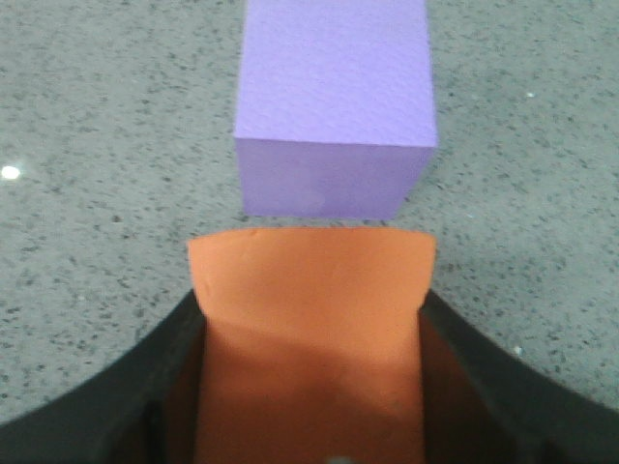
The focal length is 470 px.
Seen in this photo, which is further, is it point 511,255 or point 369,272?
point 511,255

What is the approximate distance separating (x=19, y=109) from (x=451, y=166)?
18.7 centimetres

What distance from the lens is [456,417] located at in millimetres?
83

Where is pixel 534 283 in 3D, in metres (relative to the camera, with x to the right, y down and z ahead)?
(0.088, 0.029, 0.188)

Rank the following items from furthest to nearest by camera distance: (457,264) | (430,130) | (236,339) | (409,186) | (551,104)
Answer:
(551,104) > (457,264) > (409,186) > (430,130) > (236,339)

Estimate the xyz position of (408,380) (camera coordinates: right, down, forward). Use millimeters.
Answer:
(21, 36, 100)

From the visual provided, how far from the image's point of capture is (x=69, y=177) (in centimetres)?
19.3

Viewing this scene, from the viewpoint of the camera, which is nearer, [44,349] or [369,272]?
[369,272]

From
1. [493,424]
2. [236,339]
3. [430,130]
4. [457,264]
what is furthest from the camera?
[457,264]

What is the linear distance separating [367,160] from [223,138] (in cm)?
8.1

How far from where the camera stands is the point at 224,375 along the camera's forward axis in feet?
0.324

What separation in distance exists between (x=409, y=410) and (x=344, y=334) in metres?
0.020

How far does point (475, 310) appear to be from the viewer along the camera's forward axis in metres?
0.182

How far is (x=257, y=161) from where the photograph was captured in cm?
15.0

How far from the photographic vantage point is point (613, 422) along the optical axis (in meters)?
0.065

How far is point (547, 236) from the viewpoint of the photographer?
0.643ft

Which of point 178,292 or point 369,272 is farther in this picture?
point 178,292

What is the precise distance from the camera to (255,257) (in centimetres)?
10.3

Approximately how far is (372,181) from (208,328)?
82mm

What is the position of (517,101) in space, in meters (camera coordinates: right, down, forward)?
(0.097, -0.051, 0.223)

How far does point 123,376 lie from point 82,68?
18.0cm

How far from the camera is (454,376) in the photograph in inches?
3.30

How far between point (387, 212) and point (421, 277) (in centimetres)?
8.2
